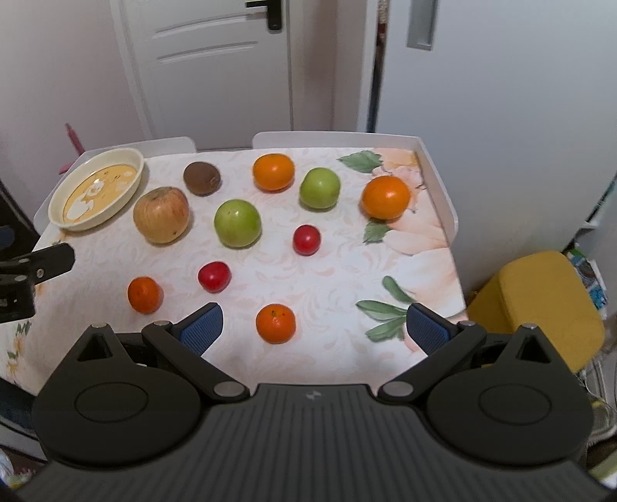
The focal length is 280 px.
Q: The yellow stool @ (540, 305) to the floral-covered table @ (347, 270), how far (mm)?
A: around 692 mm
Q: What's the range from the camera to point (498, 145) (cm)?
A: around 51.0 cm
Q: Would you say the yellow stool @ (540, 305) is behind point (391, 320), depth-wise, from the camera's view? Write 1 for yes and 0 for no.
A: 1
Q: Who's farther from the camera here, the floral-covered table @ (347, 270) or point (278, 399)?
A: the floral-covered table @ (347, 270)
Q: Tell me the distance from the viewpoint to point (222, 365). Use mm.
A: around 243 mm
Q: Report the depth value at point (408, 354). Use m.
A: around 0.248 m
